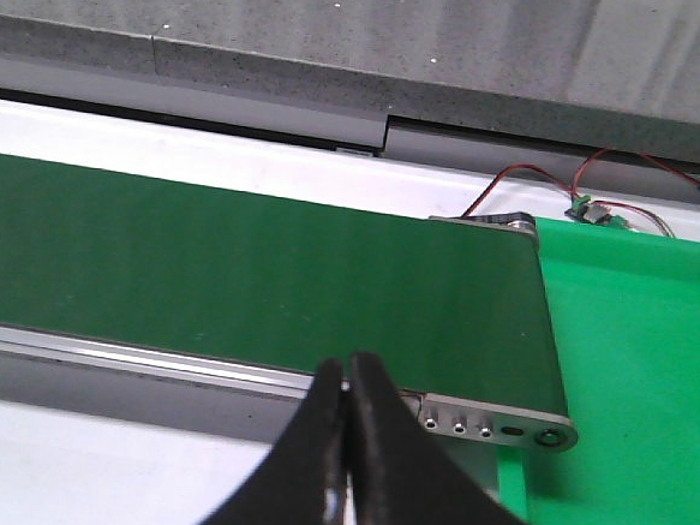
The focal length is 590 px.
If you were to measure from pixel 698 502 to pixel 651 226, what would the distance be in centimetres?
24.7

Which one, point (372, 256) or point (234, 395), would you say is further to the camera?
point (372, 256)

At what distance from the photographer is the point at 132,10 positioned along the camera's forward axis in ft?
1.766

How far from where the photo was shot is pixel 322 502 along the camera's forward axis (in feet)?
0.225

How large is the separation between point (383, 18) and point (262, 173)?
0.204 meters

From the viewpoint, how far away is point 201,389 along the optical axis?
337 mm

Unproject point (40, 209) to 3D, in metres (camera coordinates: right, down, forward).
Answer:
(-0.196, -0.034, 0.375)

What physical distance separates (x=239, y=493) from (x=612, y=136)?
51.0 centimetres

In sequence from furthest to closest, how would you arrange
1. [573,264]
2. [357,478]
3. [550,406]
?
1. [573,264]
2. [550,406]
3. [357,478]

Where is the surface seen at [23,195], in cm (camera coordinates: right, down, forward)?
(-21.1, -4.4, 38.3)

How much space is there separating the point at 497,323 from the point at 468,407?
0.062m

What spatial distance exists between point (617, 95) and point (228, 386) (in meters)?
0.409

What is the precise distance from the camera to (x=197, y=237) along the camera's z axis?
0.372 meters

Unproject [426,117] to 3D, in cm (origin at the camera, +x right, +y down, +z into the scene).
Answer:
(6.8, -12.8, 51.4)

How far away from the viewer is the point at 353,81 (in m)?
0.499

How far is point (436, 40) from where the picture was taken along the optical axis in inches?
21.93

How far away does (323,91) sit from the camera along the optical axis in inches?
20.07

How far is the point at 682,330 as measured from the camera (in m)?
0.433

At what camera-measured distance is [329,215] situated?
40.1 cm

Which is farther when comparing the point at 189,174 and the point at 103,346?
the point at 189,174

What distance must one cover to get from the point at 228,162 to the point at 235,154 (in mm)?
13

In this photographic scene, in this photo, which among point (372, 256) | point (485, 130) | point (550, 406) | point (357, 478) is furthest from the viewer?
point (485, 130)

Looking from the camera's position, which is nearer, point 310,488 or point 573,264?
point 310,488
